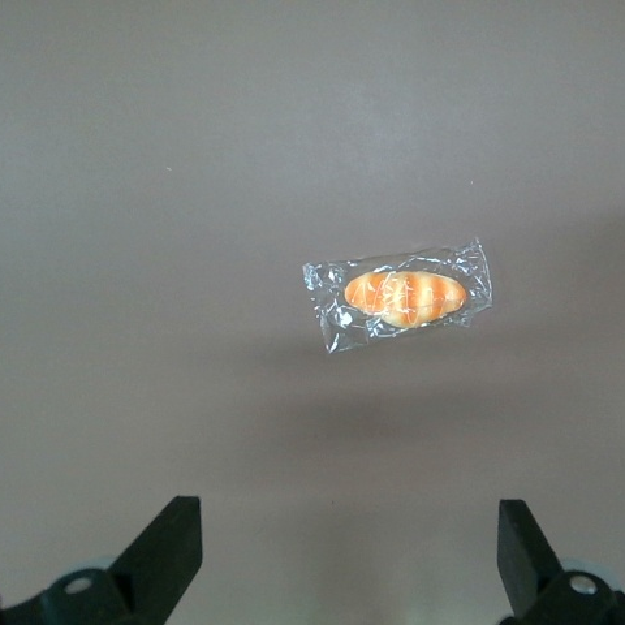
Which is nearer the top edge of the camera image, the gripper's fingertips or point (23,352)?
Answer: point (23,352)
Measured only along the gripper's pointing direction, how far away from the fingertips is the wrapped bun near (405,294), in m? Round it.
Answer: 0.38 m
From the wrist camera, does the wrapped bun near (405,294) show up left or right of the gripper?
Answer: right
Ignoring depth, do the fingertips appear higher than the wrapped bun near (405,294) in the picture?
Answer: no
